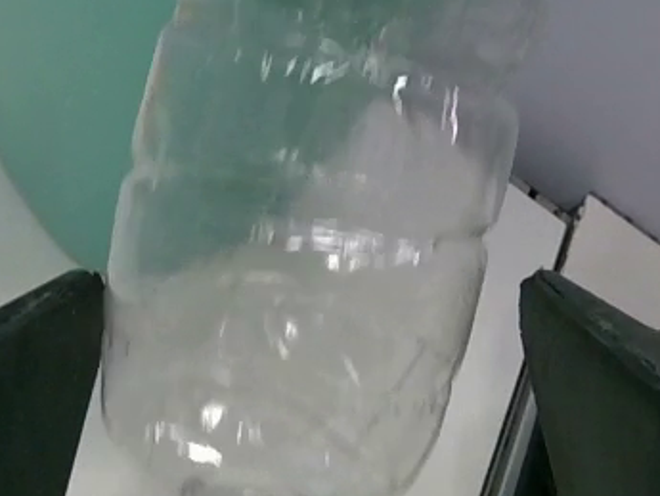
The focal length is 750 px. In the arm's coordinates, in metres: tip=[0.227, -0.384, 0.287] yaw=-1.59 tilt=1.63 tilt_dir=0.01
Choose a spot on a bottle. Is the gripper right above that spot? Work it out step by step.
Bottle: at (312, 192)
Going straight down, the gripper lands at: (312, 284)
Gap right in the image ≈ -0.016 m
Gap up in the image ≈ -0.014 m (as if seen from straight overhead; perspective puts the point's pixel above the landing spot)
Image right, in the arm's axes = (cos(yaw), sin(yaw)) = (cos(-1.59), sin(-1.59)) = (-0.019, -1.000)
Image up, in the arm's axes = (-sin(yaw), cos(yaw)) = (1.000, -0.019)
Move = gap right · image right + gap up · image up = -0.016 · (-0.019, -1.000) + (-0.014) · (1.000, -0.019) = (-0.014, 0.016) m
New position = tip + move = (0.227, -0.384) + (-0.014, 0.016) = (0.213, -0.368) m
Length of the move = √((-0.014)² + 0.016²) = 0.021 m
Lined up (within 0.02 m)? 0.021 ≥ 0.02, so no
